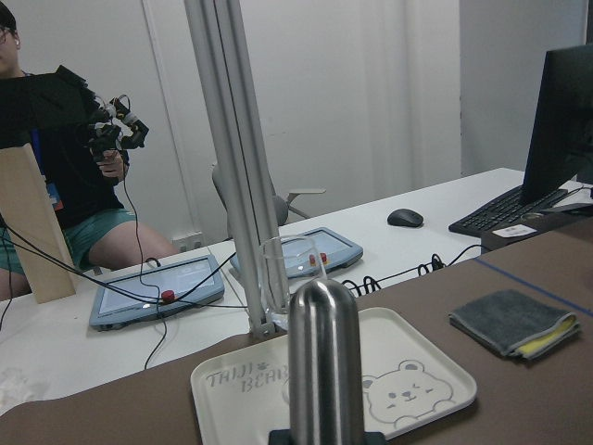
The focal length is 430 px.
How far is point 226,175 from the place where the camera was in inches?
22.13

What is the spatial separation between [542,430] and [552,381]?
0.263ft

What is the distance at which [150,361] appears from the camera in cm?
81.0

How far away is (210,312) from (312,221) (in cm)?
56.3

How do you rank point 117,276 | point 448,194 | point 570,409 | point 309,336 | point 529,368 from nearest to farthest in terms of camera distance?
point 309,336
point 570,409
point 529,368
point 117,276
point 448,194

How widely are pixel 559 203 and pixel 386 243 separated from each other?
20.85 inches

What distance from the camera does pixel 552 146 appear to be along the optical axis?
0.923 metres

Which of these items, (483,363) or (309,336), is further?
(483,363)

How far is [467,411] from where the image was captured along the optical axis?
0.466 m

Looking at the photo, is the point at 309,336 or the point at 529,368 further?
the point at 529,368

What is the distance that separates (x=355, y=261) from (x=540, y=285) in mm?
470

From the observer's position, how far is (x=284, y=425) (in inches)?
18.93

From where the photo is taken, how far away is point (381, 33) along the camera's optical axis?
2.504 metres

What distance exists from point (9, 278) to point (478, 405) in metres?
1.223

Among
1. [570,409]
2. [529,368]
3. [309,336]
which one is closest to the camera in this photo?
[309,336]

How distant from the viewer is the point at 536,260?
2.500 ft

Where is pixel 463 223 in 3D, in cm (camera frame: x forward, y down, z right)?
(119.4, -0.3, 46.2)

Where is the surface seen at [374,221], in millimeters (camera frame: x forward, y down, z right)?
(1345, -12, 243)

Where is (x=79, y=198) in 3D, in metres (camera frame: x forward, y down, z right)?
(1.430, -0.087, -0.723)

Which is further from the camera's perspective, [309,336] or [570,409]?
[570,409]

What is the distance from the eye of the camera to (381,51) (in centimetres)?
253.0

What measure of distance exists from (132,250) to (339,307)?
1.321 metres

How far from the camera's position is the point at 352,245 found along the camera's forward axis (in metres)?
1.126
